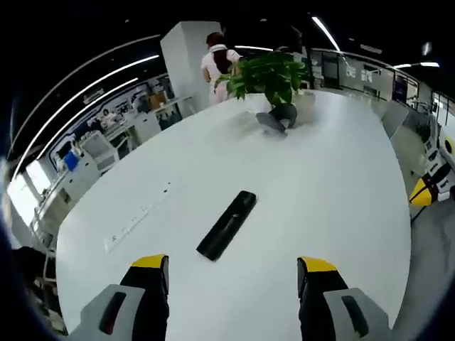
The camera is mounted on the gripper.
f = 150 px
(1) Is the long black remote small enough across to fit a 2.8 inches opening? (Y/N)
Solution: Y
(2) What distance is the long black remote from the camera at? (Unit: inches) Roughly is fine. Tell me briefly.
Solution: I'd say 9 inches.
